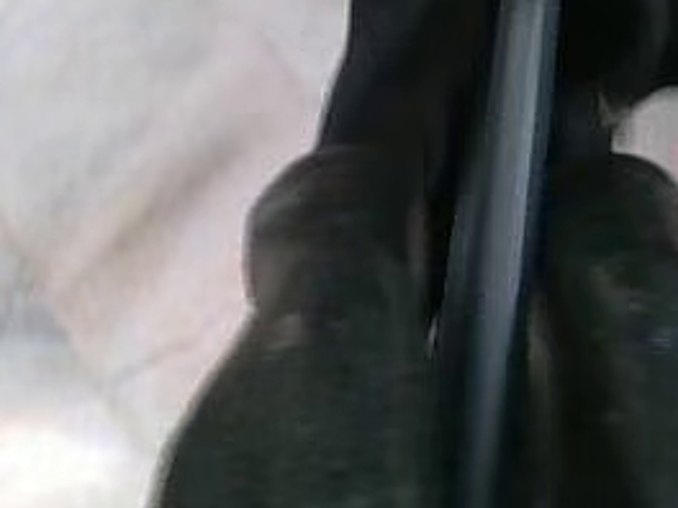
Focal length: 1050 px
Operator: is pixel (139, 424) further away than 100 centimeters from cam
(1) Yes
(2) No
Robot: 2
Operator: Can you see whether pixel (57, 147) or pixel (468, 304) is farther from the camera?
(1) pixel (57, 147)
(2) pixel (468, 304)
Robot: 1
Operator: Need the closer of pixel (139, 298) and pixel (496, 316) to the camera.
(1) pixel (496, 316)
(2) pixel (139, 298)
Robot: 1
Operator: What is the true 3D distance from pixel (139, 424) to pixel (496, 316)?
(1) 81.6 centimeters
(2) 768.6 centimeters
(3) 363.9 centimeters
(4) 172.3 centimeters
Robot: 1
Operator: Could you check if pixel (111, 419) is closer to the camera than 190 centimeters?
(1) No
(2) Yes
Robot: 2
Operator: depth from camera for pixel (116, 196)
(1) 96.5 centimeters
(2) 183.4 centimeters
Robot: 1
